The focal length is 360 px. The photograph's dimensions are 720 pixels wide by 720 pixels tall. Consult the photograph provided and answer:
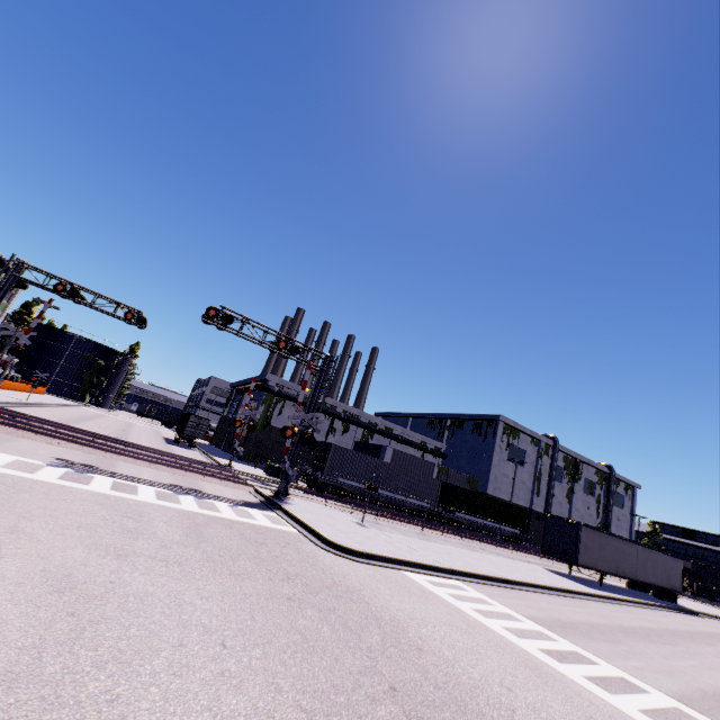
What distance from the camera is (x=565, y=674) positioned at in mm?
7699

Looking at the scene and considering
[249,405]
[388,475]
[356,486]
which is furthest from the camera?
[249,405]

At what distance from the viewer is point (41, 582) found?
16.7 ft

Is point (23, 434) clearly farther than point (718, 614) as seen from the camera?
No

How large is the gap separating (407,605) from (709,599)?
63.0m

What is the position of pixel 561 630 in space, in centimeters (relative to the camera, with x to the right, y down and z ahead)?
(627, 840, 1118)

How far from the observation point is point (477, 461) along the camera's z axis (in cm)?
5162

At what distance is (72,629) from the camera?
432cm

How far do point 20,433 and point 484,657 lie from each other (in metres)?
19.8

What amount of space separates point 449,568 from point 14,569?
13.5 m

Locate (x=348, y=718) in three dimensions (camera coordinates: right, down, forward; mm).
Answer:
(-139, 4226, 4246)

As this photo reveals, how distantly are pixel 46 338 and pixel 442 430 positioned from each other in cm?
7719

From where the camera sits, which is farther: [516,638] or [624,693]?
[516,638]

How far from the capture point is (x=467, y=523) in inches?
1394

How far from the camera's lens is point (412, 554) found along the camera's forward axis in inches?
589

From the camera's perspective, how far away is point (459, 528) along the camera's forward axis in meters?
35.1

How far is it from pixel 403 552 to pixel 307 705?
11.2 meters

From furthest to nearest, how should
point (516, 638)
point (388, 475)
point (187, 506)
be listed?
point (388, 475), point (187, 506), point (516, 638)

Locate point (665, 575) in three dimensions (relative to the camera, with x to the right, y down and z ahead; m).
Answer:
(25.16, 17.75, 29.66)

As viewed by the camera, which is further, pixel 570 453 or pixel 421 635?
pixel 570 453

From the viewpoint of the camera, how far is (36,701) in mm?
3217

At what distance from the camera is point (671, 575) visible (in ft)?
98.7

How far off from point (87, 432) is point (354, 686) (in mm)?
24914
